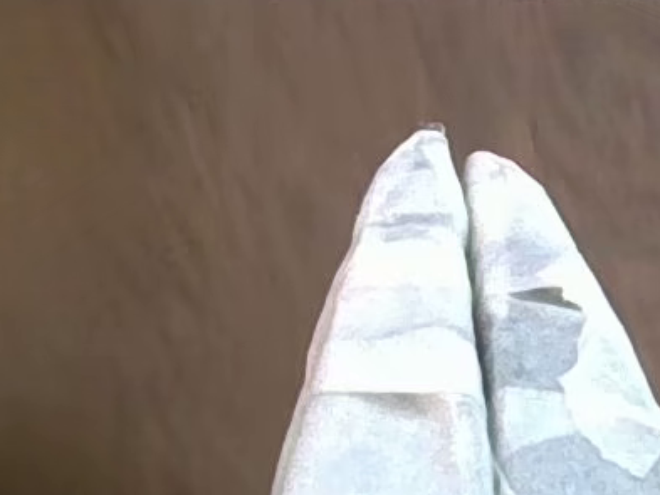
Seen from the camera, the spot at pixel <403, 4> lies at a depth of 66 centimetres.
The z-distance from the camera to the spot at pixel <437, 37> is 66 centimetres.
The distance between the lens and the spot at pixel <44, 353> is 65 centimetres.
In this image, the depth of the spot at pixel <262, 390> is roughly 65 centimetres.
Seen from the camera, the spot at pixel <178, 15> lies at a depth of 66 centimetres.
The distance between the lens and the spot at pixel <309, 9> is 66 centimetres.
